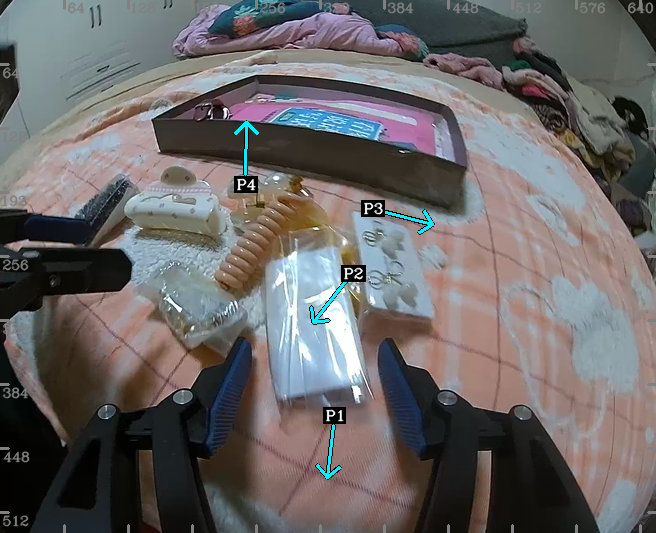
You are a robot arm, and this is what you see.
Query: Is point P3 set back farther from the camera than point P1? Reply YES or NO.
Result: YES.
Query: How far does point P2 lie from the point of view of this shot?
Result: 11.5cm.
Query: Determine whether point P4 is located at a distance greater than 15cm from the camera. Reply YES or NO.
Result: YES.
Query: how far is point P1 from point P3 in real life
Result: 16.8cm.
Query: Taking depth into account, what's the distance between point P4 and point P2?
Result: 17.3cm.
